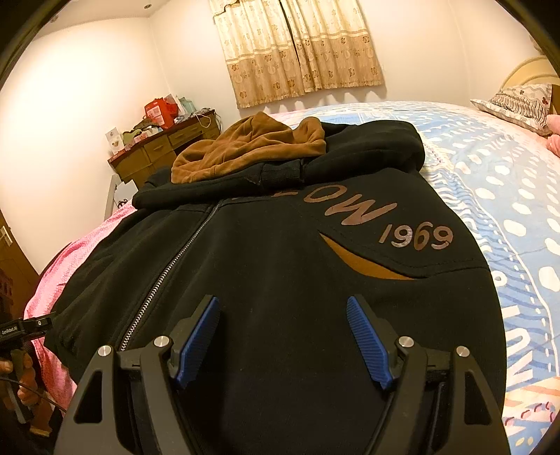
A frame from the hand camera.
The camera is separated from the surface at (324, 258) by 14.4 centimeters.
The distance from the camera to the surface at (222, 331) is 12.0 centimeters.
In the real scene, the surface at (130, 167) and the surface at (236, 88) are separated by 121.9 centimeters, point to point.
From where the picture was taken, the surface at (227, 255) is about 16.8 centimeters away.
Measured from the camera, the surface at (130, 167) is 135.3 centimeters away.
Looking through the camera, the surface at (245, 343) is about 11.1 centimeters away.
